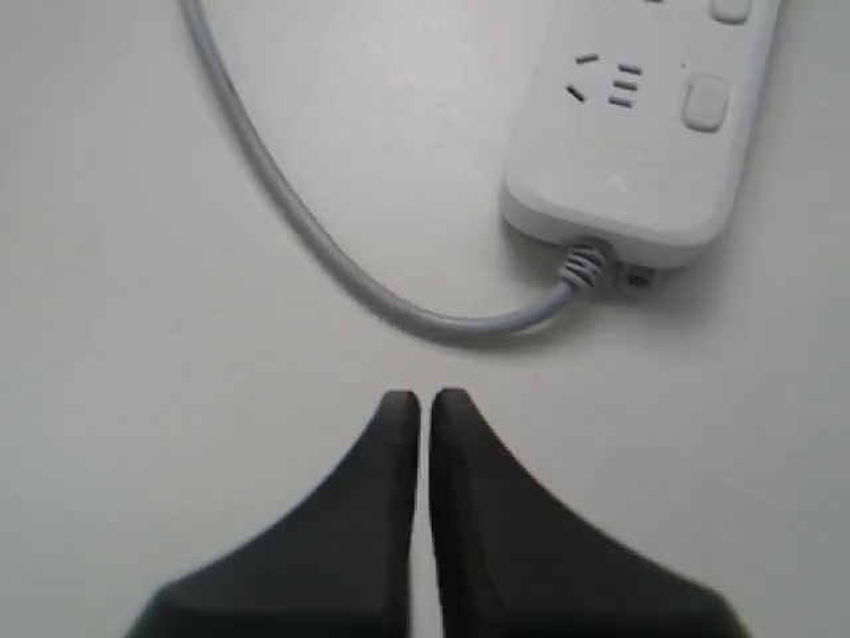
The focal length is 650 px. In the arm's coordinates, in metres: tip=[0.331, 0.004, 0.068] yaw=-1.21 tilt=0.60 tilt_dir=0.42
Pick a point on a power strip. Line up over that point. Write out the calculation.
Power strip: at (630, 142)
Going straight down, the gripper lands at: (437, 459)
Error right in the image ≈ 0.061 m
Error up in the image ≈ 0.097 m
Image right, in the arm's axes = (cos(yaw), sin(yaw)) = (cos(-1.21), sin(-1.21)) = (0.353, -0.936)
Image up, in the arm's axes = (-sin(yaw), cos(yaw)) = (0.936, 0.353)
Move = error right × image right + error up × image up = 0.061 × (0.353, -0.936) + 0.097 × (0.936, 0.353) = (0.112, -0.023) m
Goal = tip + move = (0.331, 0.004) + (0.112, -0.023) = (0.443, -0.019) m
Distance to move = √(0.112² + (-0.023)²) = 0.114 m
Lined up before the move (within 0.02 m)? 0.114 ≥ 0.02, so no
